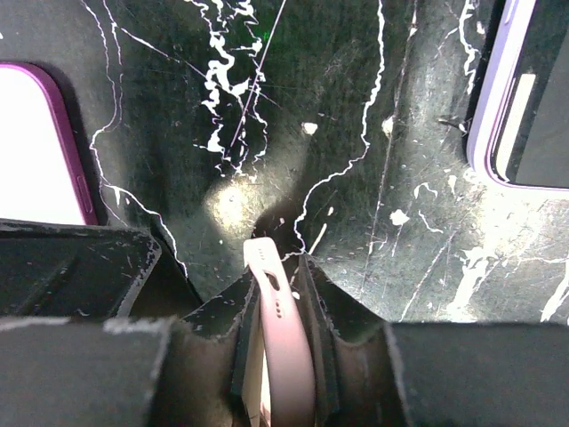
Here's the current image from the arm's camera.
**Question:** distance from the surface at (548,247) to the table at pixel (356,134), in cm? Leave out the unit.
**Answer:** 8.6

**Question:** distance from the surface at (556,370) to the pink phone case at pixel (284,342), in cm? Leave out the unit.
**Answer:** 6.9

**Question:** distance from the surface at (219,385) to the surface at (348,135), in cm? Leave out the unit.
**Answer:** 9.2

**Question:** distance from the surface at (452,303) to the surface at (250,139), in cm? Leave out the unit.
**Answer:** 11.0

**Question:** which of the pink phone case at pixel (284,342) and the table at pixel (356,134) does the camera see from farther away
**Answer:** table

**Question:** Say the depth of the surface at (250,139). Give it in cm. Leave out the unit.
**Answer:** 12.9

